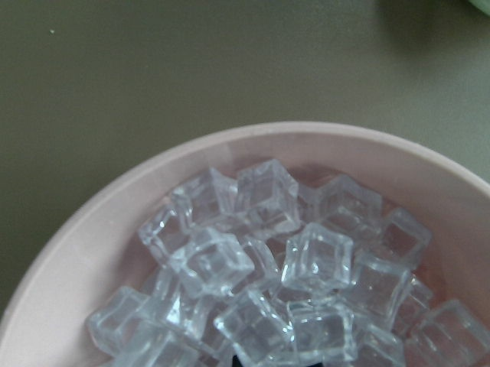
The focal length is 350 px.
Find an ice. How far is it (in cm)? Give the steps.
Pixel: (318, 252)
Edge pixels: (313, 293), (324, 227)
Size in pixels = sqrt((324 - 313)^2 + (293 - 227)^2) = 67 px
Physical size: about 3.0 cm
Distance from the camera = focal length * physical size / size in pixels = 350 * 3.0 / 67 = 15.7 cm
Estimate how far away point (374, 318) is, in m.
0.155
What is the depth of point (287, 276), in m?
0.153
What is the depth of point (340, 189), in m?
0.149
